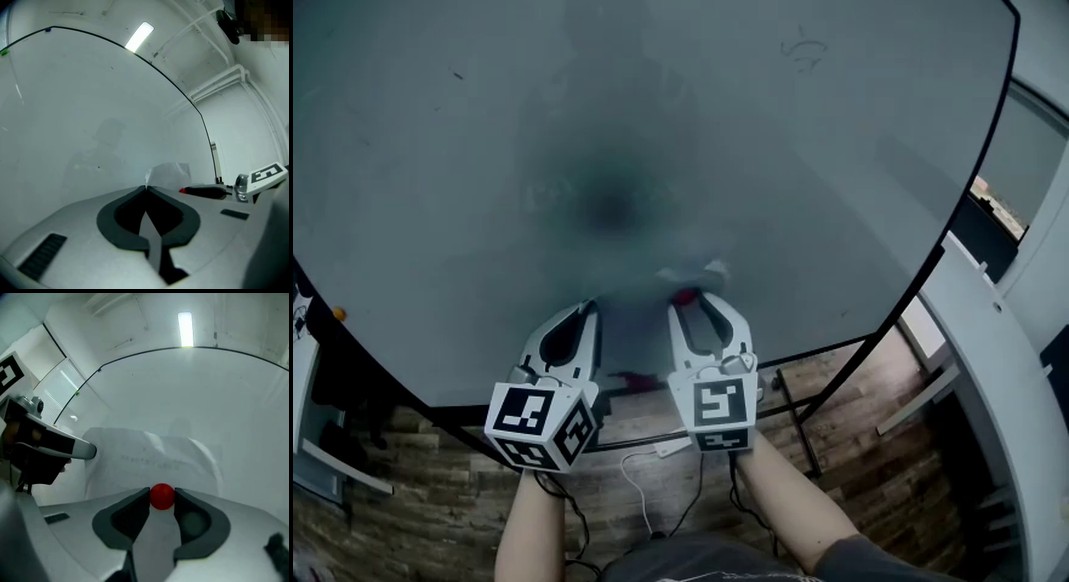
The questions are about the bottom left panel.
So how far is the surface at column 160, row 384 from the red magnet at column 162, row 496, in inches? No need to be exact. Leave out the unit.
9
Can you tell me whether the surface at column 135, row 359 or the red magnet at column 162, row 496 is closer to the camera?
red magnet at column 162, row 496
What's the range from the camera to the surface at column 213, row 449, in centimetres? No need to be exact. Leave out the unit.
11
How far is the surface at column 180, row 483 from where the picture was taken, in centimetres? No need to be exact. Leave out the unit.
11
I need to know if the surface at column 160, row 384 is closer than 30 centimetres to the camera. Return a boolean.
true
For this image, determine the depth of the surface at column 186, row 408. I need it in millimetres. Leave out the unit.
160
